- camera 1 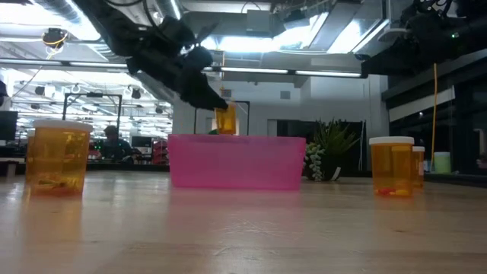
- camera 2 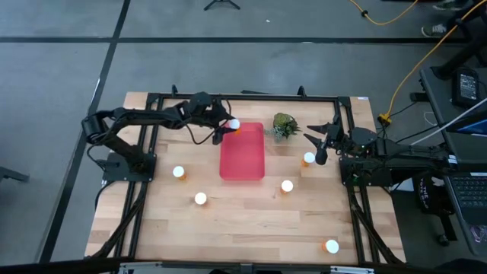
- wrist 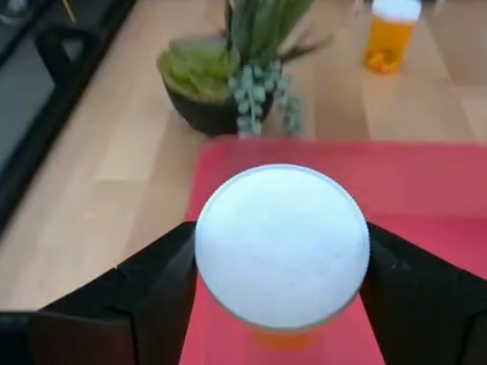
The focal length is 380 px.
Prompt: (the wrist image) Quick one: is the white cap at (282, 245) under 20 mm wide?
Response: no

